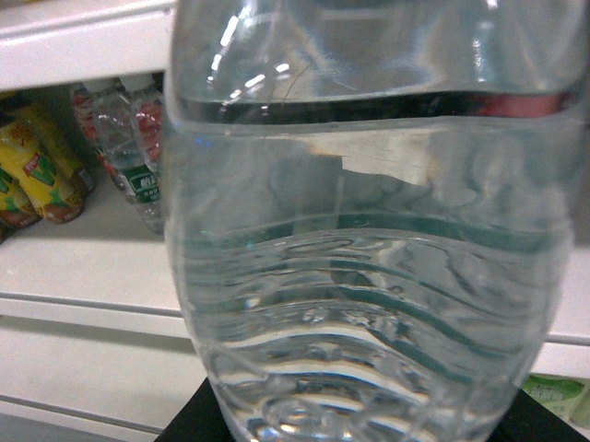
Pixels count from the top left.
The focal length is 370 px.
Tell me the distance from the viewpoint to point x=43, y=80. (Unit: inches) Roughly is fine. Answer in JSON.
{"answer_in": 10}
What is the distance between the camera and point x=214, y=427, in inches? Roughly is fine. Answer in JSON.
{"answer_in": 3}
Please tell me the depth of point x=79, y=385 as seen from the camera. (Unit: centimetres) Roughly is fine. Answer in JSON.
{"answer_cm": 67}
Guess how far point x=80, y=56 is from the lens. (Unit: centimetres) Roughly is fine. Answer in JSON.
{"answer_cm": 23}
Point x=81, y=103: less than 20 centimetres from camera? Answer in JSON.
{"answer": false}
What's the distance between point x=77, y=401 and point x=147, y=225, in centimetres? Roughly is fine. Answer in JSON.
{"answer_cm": 38}
